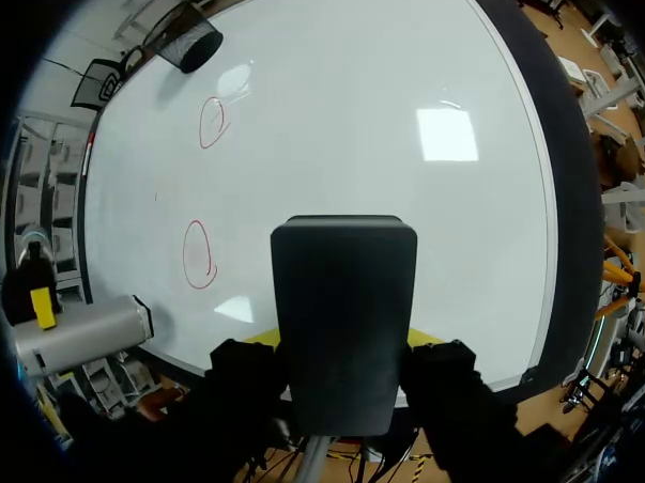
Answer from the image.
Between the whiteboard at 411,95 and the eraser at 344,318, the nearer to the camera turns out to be the eraser.
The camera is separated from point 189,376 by 24.9 cm.
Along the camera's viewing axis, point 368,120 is 16.7 cm out.
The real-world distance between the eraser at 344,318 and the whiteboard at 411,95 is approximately 18.8 cm.
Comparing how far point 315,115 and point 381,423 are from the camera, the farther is point 315,115.
